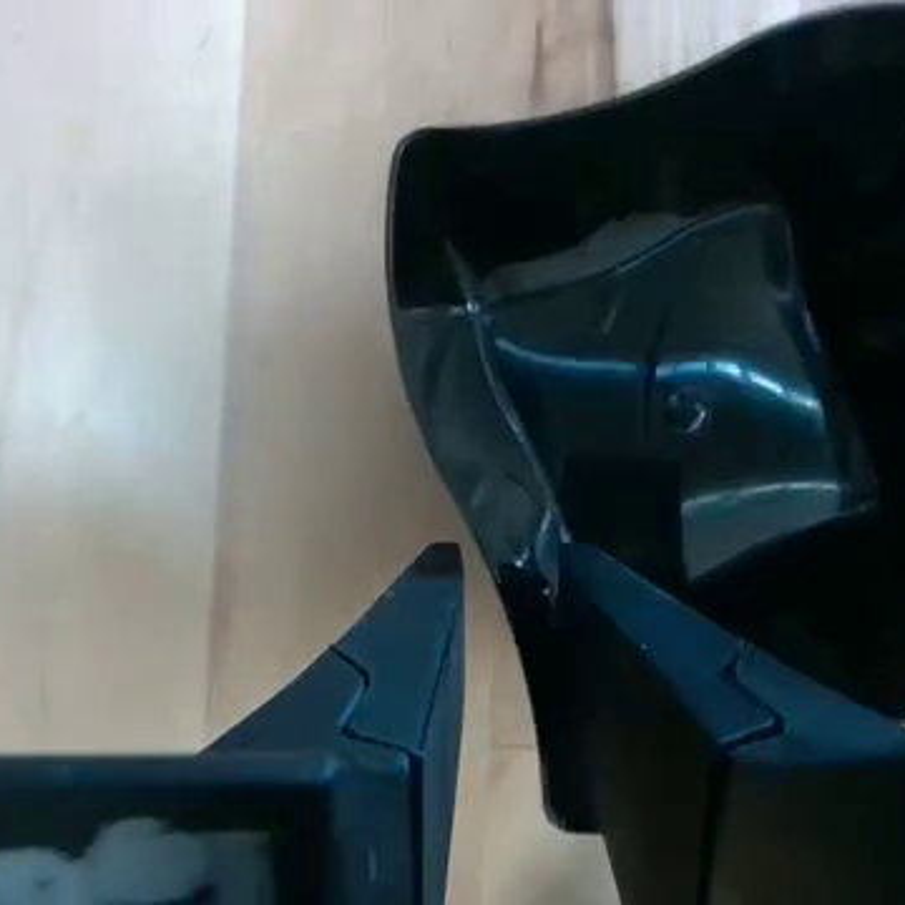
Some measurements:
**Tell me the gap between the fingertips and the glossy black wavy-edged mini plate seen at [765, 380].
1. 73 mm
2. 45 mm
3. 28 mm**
2.

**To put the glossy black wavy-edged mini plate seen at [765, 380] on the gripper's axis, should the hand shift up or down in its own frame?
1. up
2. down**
1.

